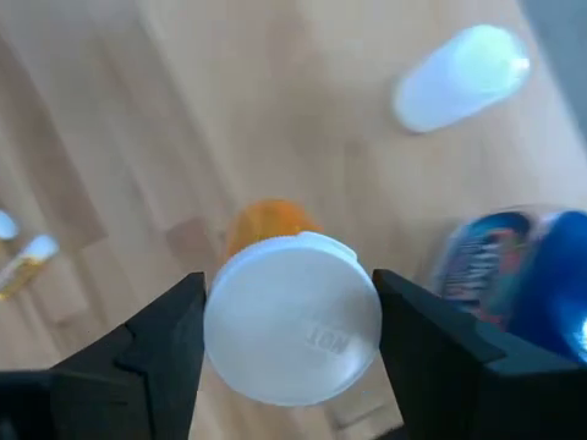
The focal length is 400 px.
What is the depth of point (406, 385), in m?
0.084
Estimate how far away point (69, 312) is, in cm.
35.3
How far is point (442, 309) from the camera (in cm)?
8.0
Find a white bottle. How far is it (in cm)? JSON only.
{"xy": [475, 71], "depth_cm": 15.9}
